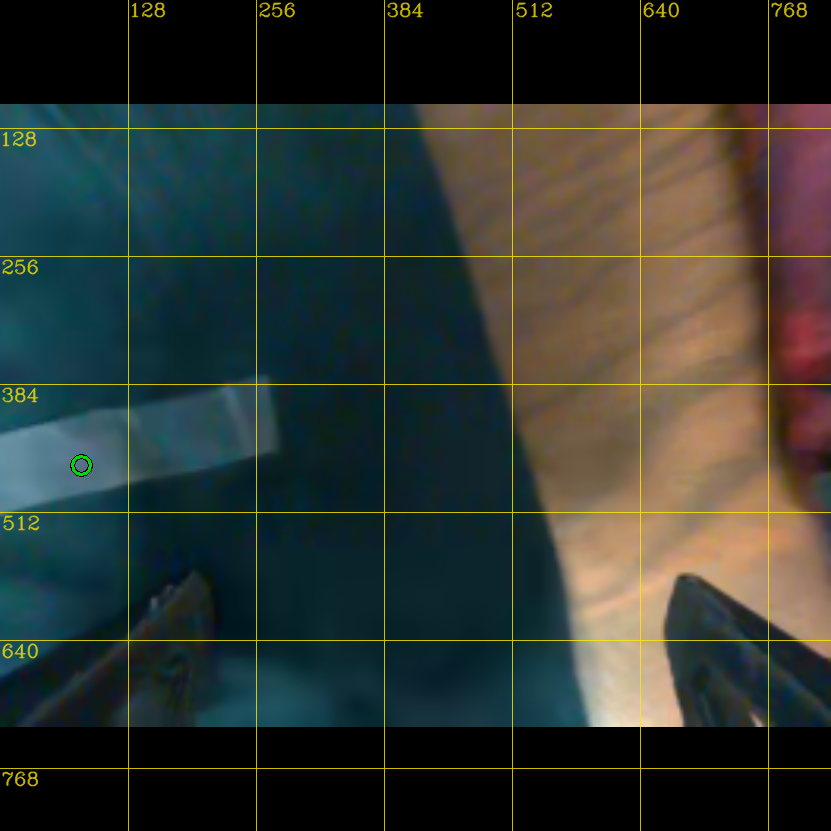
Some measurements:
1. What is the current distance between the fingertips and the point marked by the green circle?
85 millimeters
